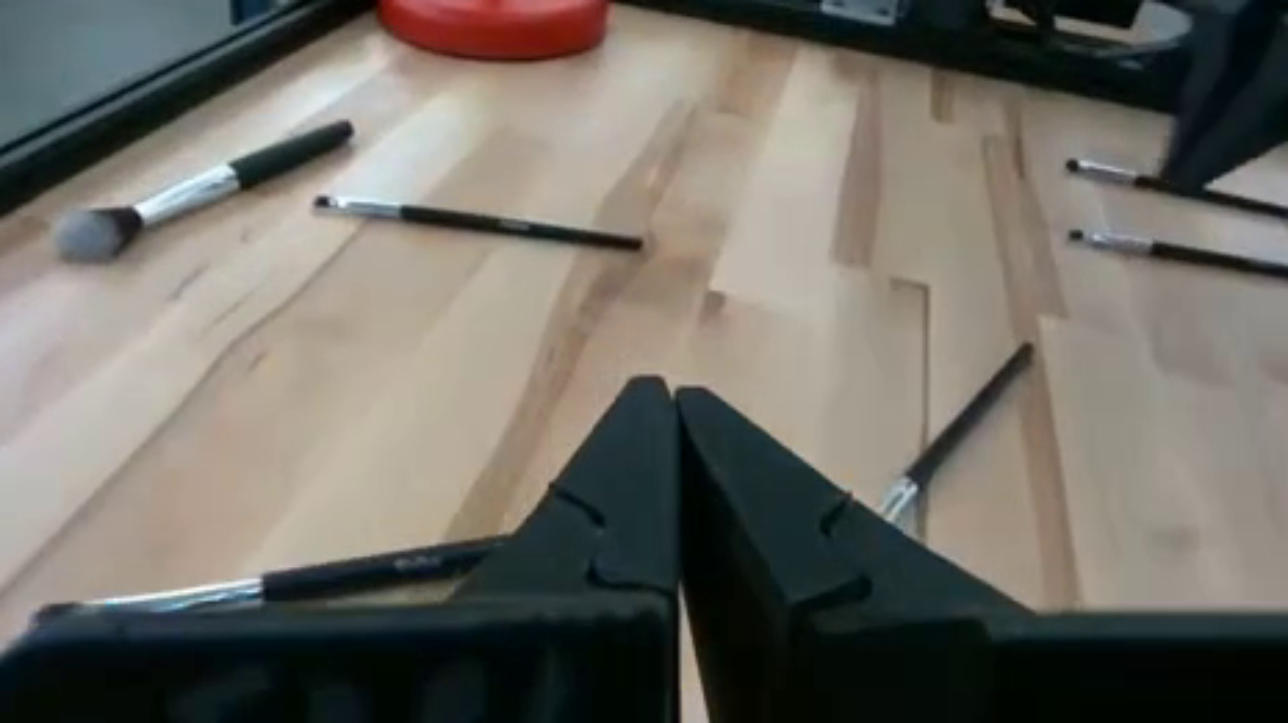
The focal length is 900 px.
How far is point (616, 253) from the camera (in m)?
0.374
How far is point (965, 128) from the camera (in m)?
0.519
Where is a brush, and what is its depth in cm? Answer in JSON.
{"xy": [98, 231], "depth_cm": 33.2}
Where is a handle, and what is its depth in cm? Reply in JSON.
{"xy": [275, 159], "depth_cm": 39.6}
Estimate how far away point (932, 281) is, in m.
0.382
